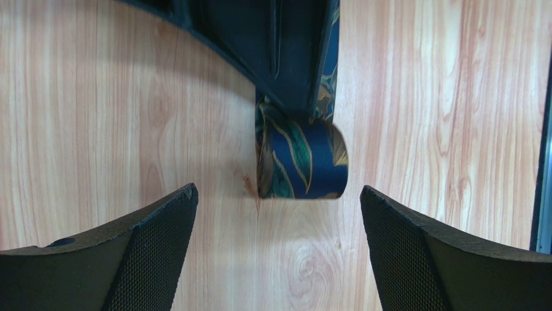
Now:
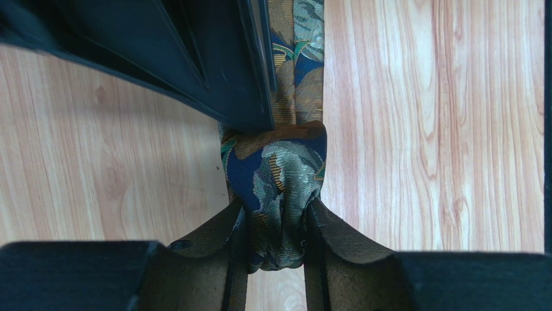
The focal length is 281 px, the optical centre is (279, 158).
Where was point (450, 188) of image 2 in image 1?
[457, 167]
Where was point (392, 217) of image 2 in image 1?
[405, 184]
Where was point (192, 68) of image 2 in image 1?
moved
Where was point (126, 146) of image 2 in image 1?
[176, 79]
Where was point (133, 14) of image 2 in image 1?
moved
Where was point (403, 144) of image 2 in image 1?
[423, 119]
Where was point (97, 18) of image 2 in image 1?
moved
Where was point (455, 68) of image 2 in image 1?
[475, 60]
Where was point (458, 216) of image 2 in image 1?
[461, 193]
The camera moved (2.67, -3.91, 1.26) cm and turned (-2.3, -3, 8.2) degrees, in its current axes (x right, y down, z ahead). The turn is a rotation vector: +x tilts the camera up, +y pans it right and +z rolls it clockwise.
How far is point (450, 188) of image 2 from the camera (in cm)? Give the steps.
Match in image 1: (457, 167)
Lens distortion: small
With the camera's turn undone = (457, 167) rotated by (2.3, 3, -8.2) degrees = (477, 128)
Disparity in y = 128 - 188 = -60 px
Pixels from centre = 128 - 158 = -30 px
Depth = (focal length * move down - pixels from centre * move ahead) / disparity = (281 * (-3.91) - (-30) * 1.26) / (-60) = (-1098.71 - (-37.8)) / (-60) = -1060.91 / (-60) = 17.7 cm
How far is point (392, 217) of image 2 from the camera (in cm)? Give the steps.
Match in image 1: (405, 184)
Lens distortion: small
With the camera's turn undone = (405, 184) rotated by (2.3, 3, -8.2) degrees = (425, 153)
Disparity in y = 153 - 217 = -64 px
Pixels from centre = 153 - 158 = -5 px
Depth = (focal length * move down - pixels from centre * move ahead) / disparity = (281 * (-3.91) - (-5) * 1.26) / (-64) = (-1098.71 - (-6.3)) / (-64) = -1092.41 / (-64) = 17.1 cm
